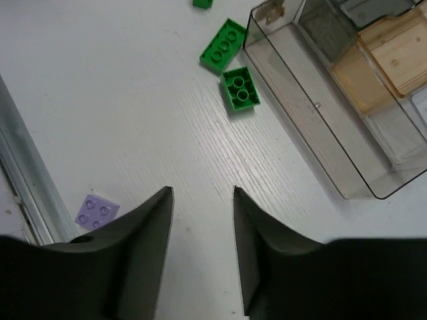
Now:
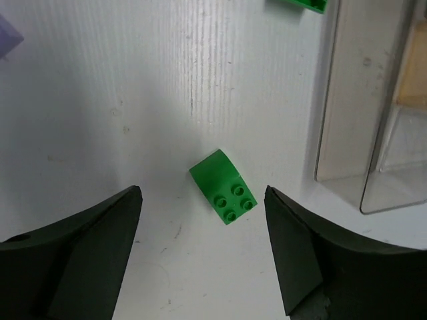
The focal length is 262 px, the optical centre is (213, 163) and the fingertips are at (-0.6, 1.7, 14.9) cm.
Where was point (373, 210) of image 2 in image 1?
[392, 192]
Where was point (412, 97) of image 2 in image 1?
[367, 104]
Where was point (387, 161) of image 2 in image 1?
[398, 152]
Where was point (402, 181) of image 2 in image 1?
[424, 158]
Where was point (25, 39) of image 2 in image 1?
[120, 205]
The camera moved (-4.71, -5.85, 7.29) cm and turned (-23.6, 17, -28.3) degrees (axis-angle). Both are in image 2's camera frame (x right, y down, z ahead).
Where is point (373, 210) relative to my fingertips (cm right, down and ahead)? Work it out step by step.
Same point in image 1: (392, 192)
Lens distortion: small
Corrected for the turn = (392, 192) rotated by (23.6, -17, 28.3) degrees = (290, 143)
Parallax in x = 290 - 373 = -83 px
Pixels from centre = 290 - 213 = 77 px
Depth = (focal length * move right - pixels from centre * move ahead) / parallax = (262 * (-4.71) - 77 * 7.29) / (-83) = (-1234.02 - 561.33) / (-83) = -1795.35 / (-83) = 21.6 cm
Right of the camera ≈ 13.4 cm
Down from the camera ≈ 3.9 cm
From the fingertips = (right, down, depth) - fingertips = (13.4, 3.9, 21.6) - (-0.6, 1.7, 14.9) = (14.0, 2.2, 6.7) cm
Is that point where the fingertips would close? no
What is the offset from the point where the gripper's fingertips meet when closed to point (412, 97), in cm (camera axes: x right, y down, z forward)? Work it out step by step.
Same point in image 1: (367, 104)
Lens distortion: small
Corrected for the turn = (367, 104) rotated by (23.6, -17, 28.3) degrees = (324, 62)
Parallax in x = 324 - 412 = -88 px
Pixels from centre = 324 - 213 = 111 px
Depth = (focal length * move right - pixels from centre * move ahead) / parallax = (262 * (-4.71) - 111 * 7.29) / (-88) = (-1234.02 - 809.19) / (-88) = -2043.21 / (-88) = 23.2 cm
Right of the camera ≈ 17.9 cm
Down from the camera ≈ -6.0 cm
From the fingertips = (right, down, depth) - fingertips = (17.9, -6.0, 23.2) - (-0.6, 1.7, 14.9) = (18.5, -7.7, 8.3) cm
Is that point where the fingertips would close? no
